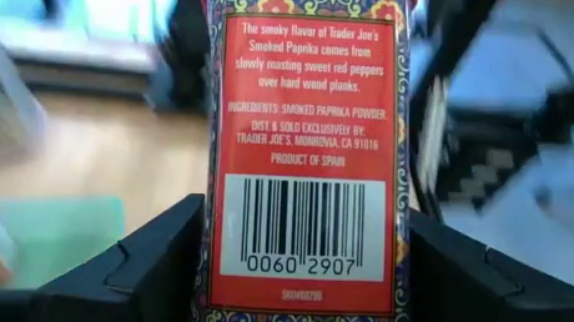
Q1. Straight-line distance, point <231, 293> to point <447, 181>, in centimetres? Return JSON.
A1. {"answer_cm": 76.9}

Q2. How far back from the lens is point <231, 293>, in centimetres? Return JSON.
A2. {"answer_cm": 7.5}

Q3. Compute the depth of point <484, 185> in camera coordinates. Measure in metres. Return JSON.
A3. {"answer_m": 0.779}

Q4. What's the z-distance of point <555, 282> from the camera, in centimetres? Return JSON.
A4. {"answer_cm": 6.8}

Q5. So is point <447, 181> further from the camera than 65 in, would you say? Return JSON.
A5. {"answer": false}

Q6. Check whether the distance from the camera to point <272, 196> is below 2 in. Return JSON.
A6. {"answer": false}

